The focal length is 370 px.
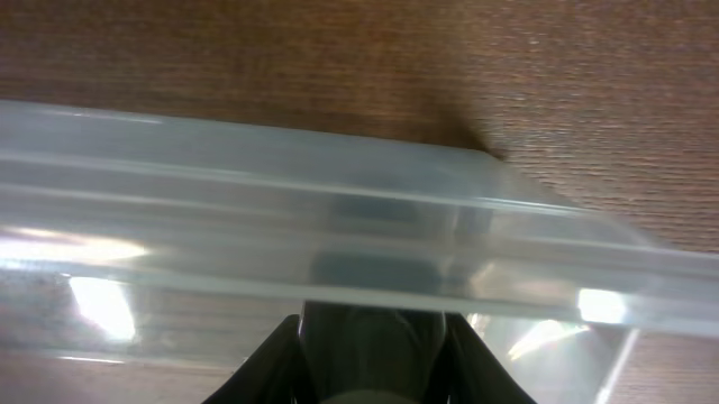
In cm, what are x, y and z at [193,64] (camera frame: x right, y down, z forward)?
(-5.4, -4.5, 12.0)

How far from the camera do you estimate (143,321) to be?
15.9 centimetres

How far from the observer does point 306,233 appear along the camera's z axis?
14.5 cm

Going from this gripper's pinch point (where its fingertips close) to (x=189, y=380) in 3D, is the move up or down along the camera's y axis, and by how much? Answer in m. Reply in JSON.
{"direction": "down", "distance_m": 0.051}

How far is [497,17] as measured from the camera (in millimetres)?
115

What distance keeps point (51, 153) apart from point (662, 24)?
0.21 metres

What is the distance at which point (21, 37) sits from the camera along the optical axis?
0.12 metres

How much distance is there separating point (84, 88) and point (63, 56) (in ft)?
0.04

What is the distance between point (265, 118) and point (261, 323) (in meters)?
0.09

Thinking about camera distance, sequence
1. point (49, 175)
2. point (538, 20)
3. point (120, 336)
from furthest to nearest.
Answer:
point (120, 336) > point (49, 175) > point (538, 20)

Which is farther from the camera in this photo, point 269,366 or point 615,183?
point 615,183

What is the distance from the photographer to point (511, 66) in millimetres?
120

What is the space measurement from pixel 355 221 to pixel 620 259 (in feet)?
0.36

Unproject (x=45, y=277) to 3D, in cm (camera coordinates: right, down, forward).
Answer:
(-13.0, 3.2, 15.1)

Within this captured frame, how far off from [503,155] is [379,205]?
1.93 inches

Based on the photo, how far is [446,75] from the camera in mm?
121

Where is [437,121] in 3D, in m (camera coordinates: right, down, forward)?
(0.028, -0.027, 0.127)

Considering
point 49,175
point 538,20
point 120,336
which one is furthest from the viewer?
point 120,336

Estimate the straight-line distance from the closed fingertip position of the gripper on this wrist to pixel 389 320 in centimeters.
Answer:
1.9

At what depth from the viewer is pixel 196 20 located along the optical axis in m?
0.12

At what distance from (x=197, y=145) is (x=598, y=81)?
140mm

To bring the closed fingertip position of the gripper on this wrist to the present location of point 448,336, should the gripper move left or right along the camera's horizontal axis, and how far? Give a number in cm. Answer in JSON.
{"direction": "right", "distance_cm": 2.0}

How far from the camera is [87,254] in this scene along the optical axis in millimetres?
151

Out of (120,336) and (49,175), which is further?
(120,336)

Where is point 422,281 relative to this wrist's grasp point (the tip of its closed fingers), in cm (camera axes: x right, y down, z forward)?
(2.8, -0.2, 5.5)

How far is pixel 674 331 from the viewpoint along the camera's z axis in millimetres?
160

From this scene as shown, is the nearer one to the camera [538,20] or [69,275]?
[538,20]
